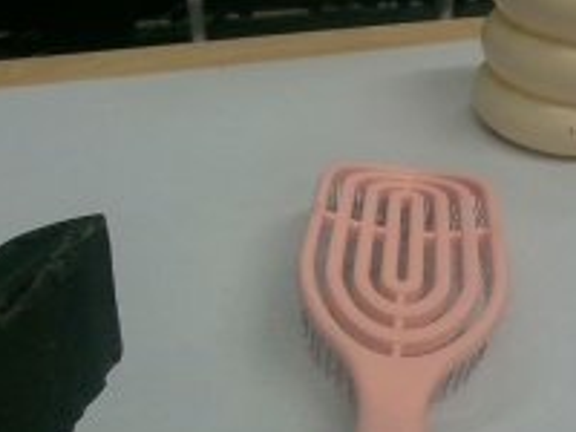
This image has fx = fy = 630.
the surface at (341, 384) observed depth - 21.1 cm
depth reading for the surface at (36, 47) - 175.0 cm
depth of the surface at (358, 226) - 23.2 cm
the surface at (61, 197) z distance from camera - 31.2 cm
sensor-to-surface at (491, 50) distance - 33.4 cm
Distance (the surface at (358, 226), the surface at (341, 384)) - 5.8 cm
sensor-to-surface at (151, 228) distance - 29.2 cm
